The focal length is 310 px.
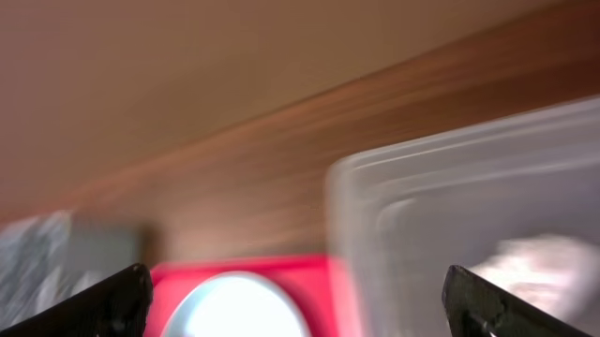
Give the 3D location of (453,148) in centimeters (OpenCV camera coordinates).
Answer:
(15.9, -2.0, 30.8)

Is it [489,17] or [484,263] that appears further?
[489,17]

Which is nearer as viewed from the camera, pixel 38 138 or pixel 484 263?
pixel 484 263

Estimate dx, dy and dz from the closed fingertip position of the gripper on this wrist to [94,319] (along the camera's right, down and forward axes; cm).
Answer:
(-4.6, 0.0, -2.6)

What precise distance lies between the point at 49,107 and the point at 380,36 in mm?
379

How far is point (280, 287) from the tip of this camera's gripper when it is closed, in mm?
256

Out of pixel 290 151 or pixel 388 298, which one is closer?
pixel 388 298

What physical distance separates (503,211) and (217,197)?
1.063 ft

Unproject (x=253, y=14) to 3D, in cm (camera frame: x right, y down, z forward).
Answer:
(-4.0, -14.0, 27.7)

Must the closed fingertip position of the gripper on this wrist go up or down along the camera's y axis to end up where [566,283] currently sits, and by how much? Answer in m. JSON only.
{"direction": "down", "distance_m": 0.048}

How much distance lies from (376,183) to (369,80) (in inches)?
5.31

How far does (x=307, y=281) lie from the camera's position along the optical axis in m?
0.323

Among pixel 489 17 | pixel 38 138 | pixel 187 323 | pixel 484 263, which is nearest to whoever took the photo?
pixel 484 263

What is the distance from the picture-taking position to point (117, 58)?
0.979 ft

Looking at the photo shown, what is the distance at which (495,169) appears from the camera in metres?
0.286

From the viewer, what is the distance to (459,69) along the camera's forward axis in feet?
1.114

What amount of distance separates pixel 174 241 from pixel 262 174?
6.05 inches

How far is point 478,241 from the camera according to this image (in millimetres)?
274

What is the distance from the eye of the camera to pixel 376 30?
31.4cm

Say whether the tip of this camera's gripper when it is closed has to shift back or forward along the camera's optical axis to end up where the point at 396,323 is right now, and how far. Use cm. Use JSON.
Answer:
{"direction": "forward", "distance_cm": 18.1}

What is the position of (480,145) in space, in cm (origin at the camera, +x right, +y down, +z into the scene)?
(18.1, -2.2, 29.9)

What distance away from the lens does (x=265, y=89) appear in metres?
0.370

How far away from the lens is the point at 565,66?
0.983ft

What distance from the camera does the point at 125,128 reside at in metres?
0.401

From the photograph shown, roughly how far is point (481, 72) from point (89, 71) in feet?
1.358

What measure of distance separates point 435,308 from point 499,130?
7.17 inches

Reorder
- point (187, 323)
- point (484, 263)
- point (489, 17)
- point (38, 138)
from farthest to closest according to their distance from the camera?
point (38, 138), point (187, 323), point (489, 17), point (484, 263)
